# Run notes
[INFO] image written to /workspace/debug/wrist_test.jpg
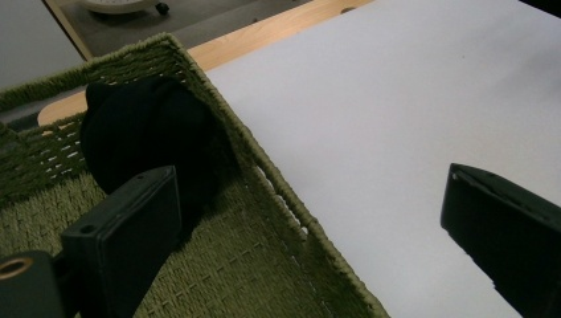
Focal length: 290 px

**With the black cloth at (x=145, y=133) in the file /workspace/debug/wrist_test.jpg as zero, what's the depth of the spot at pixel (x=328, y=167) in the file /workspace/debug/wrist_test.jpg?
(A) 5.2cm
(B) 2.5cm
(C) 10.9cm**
(C)

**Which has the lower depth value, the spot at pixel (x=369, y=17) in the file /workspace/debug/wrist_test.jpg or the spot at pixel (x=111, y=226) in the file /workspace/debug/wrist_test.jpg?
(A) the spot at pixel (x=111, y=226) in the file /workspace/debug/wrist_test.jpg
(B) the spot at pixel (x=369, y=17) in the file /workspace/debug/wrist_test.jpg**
(A)

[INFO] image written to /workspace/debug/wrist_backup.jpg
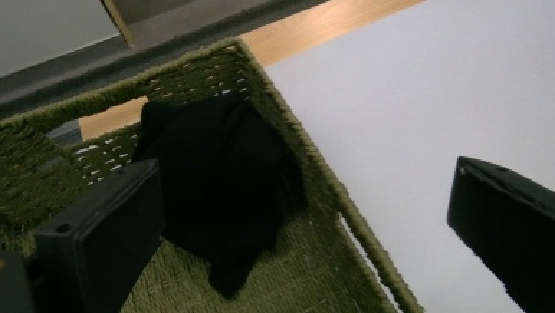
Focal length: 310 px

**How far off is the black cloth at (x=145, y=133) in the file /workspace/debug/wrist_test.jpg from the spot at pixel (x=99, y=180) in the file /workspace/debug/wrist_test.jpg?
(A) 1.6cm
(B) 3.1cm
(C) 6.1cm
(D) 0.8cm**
(C)

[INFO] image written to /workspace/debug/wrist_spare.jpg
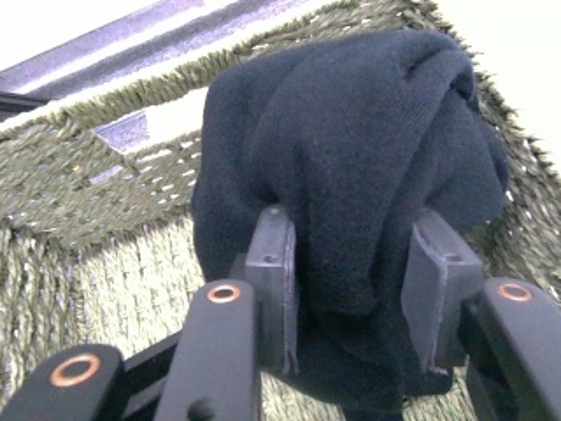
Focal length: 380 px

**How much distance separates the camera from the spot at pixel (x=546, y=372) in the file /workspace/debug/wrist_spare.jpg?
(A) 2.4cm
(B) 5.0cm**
(B)

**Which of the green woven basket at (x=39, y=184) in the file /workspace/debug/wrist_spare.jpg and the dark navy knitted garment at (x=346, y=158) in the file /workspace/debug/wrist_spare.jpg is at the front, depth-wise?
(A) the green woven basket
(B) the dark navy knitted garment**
(B)

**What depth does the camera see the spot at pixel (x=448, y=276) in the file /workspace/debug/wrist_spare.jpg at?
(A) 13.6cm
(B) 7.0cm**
(B)

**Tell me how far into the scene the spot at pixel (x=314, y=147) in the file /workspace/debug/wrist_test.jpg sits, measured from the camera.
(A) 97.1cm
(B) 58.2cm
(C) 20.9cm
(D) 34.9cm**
(D)

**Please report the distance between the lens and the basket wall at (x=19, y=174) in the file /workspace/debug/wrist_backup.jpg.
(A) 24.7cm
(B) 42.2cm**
(A)

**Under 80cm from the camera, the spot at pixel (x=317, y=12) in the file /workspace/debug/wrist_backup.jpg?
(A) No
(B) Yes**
(B)

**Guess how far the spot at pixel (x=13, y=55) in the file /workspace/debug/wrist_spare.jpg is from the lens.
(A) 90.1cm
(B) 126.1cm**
(B)

